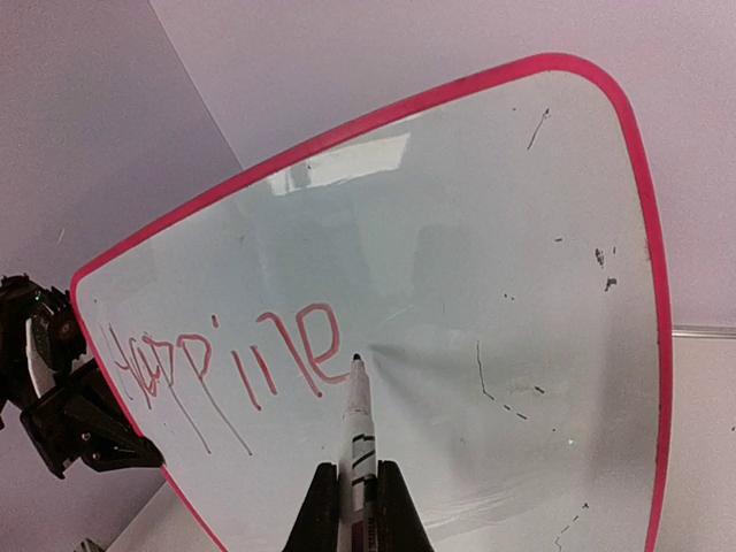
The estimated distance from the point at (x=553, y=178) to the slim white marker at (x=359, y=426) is 102 mm.
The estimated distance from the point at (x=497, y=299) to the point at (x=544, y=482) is 87 mm.
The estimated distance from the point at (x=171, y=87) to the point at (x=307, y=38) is 341 mm.
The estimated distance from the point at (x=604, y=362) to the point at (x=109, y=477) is 794 mm.
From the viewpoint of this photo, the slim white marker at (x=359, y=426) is 119 mm away.
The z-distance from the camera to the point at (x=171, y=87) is 673 mm.
